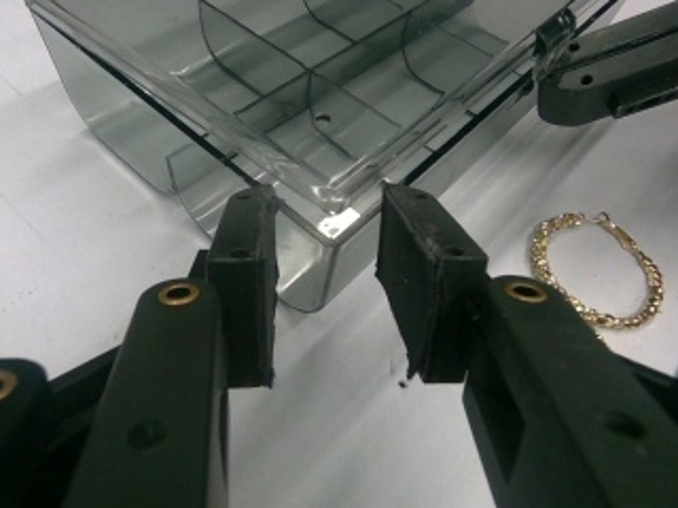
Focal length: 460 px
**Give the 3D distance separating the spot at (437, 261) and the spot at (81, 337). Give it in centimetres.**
Somewhere around 10 centimetres.

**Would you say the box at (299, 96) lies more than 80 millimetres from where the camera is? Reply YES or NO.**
YES

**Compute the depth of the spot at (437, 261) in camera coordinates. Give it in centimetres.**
It's about 8 centimetres away.

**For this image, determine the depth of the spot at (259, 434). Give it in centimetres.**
Its depth is about 12 centimetres.

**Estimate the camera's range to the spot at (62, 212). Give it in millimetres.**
142 millimetres.

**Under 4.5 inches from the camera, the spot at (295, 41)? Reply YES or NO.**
NO

